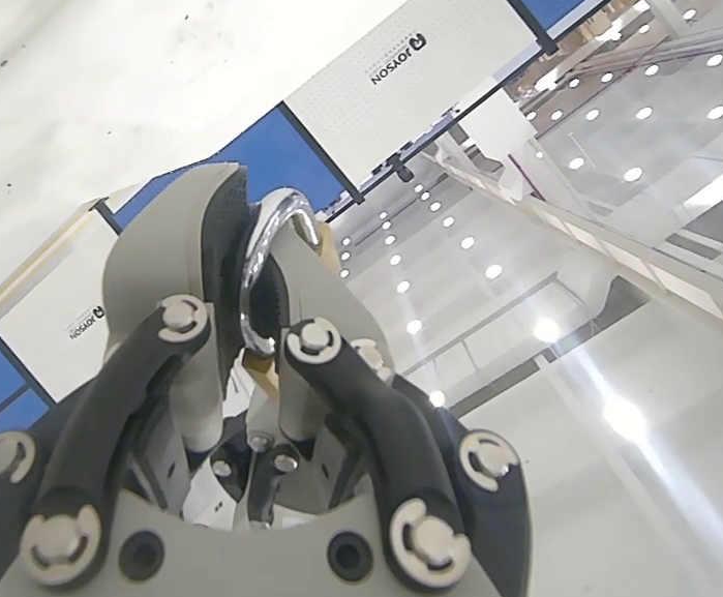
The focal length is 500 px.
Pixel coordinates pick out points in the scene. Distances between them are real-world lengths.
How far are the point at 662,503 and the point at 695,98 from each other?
5.259m

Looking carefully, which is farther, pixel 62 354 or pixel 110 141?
pixel 62 354

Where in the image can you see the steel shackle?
(268, 229)

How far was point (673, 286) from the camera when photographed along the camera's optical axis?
688.8 centimetres

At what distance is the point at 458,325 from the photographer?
329.14 inches

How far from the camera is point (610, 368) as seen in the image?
7129mm

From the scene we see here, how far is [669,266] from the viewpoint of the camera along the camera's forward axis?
6742 mm

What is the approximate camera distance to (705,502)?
687.0 cm

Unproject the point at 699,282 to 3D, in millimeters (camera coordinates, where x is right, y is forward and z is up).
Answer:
(3957, 6615, 213)

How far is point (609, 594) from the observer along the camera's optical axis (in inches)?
288.06

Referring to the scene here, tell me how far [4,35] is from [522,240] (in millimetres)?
8212

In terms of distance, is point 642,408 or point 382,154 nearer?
point 382,154

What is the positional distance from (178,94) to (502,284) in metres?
8.038

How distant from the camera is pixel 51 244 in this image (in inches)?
150.41

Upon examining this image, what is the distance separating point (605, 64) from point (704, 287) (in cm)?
376.2

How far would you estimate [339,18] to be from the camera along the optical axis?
0.422 m

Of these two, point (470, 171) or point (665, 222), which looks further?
point (470, 171)

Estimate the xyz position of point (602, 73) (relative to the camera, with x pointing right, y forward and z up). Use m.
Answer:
(3.796, 8.094, 3.522)
